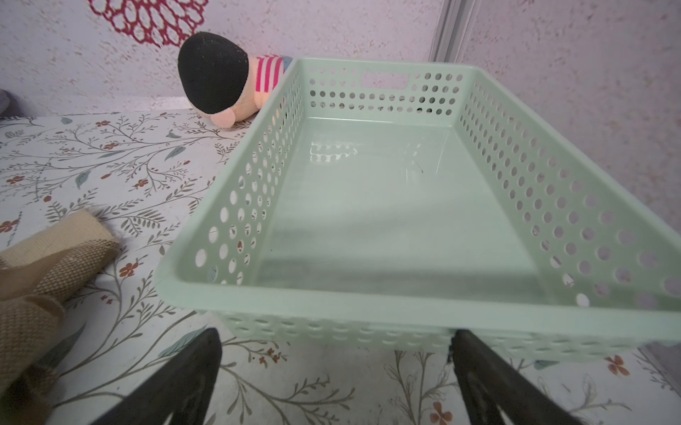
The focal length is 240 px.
> I'm aiming for the mint-green basket seen at <369, 205>: left or right from here?
right
